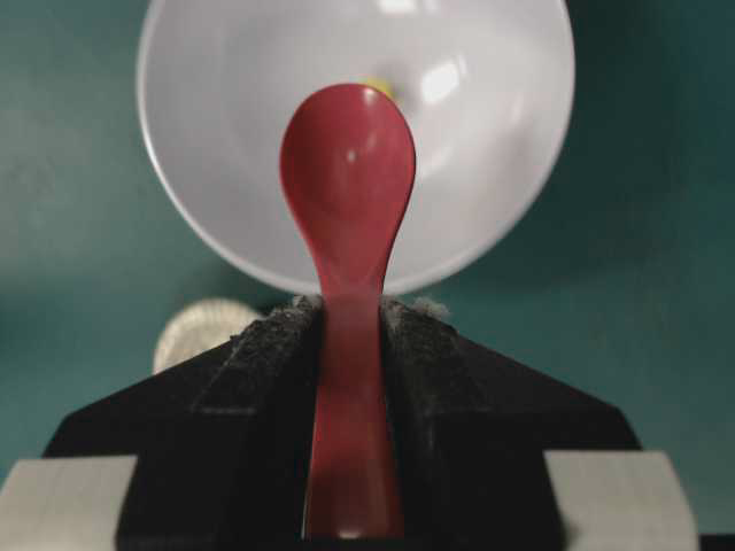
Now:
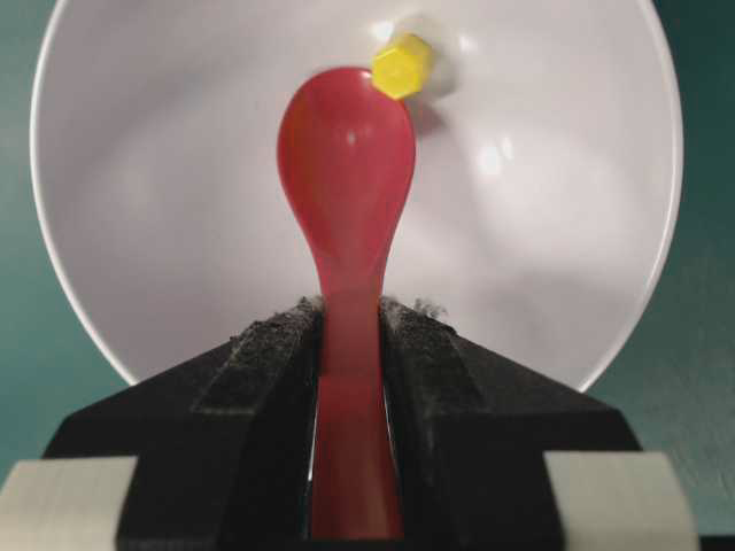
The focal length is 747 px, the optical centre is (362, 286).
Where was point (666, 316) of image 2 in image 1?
[586, 233]
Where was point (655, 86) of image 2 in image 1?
[560, 27]
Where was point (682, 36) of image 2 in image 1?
[596, 28]
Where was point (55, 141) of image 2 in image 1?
[151, 58]
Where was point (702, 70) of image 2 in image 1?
[610, 52]
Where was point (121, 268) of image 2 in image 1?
[185, 154]
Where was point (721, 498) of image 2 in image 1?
[629, 379]
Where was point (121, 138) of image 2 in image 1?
[193, 66]
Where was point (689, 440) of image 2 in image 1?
[603, 331]
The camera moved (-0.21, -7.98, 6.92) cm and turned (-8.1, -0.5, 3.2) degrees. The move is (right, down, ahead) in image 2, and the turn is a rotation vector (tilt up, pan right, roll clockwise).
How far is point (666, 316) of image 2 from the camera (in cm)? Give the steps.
Same point in image 1: (586, 233)
Lens distortion: small
Without the rotation = (586, 233) rotated by (8.1, 0.5, -3.2) degrees = (592, 112)
Shift in y = 112 - 316 = -204 px
Pixels from centre = 112 - 286 = -174 px
Depth = (focal length · move down - pixels from centre · move ahead) / shift = (747 · (-7.98) - (-174) · 6.92) / (-204) = (-5961.06 - (-1204.08)) / (-204) = -4756.98 / (-204) = 23.3 cm
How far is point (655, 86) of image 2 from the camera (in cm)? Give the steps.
Same point in image 1: (560, 27)
Lens distortion: small
Without the rotation = (560, 27) rotated by (8.1, 0.5, -3.2) degrees = (561, -111)
Shift in y = -111 - 86 = -197 px
Pixels from centre = -111 - 286 = -397 px
Depth = (focal length · move down - pixels from centre · move ahead) / shift = (747 · (-7.98) - (-397) · 6.92) / (-197) = (-5961.06 - (-2747.24)) / (-197) = -3213.82 / (-197) = 16.3 cm
